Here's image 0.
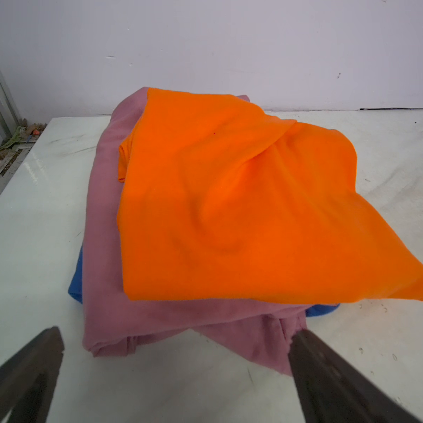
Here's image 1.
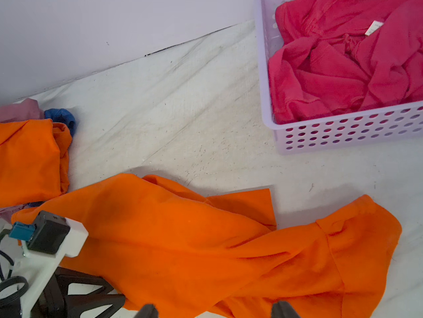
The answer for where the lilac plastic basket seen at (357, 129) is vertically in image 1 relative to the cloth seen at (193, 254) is up.
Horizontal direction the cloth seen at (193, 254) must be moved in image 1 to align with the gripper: right.
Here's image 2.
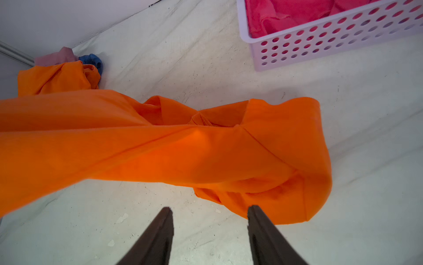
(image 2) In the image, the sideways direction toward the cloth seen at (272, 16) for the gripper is right.
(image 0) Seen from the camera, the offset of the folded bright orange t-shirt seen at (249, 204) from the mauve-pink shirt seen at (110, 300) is 84 millimeters to the right, 54 millimeters up and 1 millimeter back.
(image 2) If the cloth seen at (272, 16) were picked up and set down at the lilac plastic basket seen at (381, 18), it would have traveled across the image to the right.
